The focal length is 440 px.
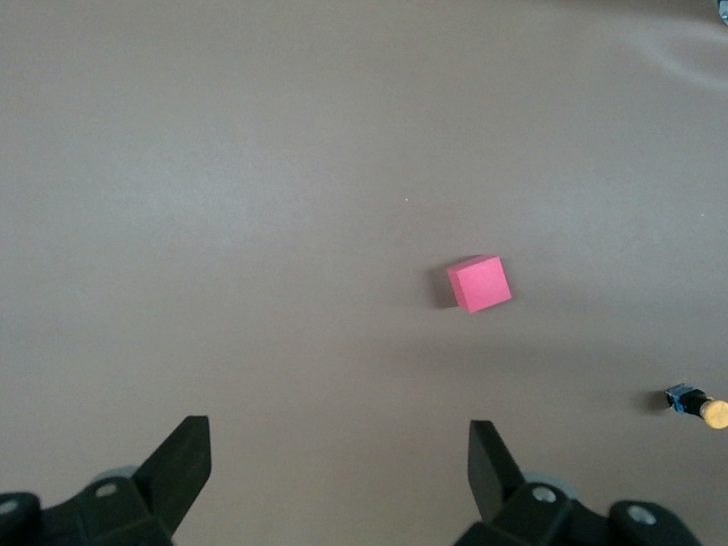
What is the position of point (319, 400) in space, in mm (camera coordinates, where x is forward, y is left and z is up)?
(648, 71, -181)

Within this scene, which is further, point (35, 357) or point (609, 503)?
point (609, 503)

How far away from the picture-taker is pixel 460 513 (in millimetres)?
670

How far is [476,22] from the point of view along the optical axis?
1.984 feet

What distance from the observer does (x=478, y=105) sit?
0.615 m

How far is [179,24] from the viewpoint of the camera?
1.947ft

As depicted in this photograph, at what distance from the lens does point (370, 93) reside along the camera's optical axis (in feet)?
2.000

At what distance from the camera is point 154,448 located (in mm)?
647

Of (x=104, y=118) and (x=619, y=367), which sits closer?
(x=104, y=118)

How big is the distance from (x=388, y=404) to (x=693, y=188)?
54.4cm

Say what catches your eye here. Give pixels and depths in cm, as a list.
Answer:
- button (697, 405): 60.4 cm

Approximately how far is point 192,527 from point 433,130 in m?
0.686

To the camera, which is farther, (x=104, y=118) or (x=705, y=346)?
(x=705, y=346)

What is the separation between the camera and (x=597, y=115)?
0.621m

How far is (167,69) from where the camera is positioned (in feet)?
1.963

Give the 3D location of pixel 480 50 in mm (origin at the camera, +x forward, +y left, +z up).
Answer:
(608, -157, 316)

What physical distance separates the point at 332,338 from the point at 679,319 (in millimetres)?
517

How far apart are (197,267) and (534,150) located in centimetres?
50.6
